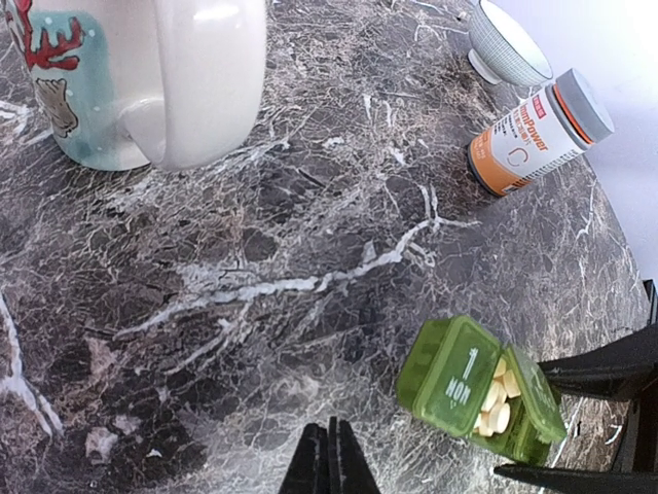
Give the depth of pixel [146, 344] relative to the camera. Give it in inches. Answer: Somewhere near 5.0 inches.
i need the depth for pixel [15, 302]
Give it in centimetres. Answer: About 10.6 centimetres from the camera.
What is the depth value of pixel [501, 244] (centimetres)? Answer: 23.8 centimetres.
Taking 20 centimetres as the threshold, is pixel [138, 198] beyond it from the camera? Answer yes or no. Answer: no
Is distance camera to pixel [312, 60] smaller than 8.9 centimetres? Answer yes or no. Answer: no
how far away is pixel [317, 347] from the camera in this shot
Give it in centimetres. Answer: The camera is 15.6 centimetres from pixel [317, 347].
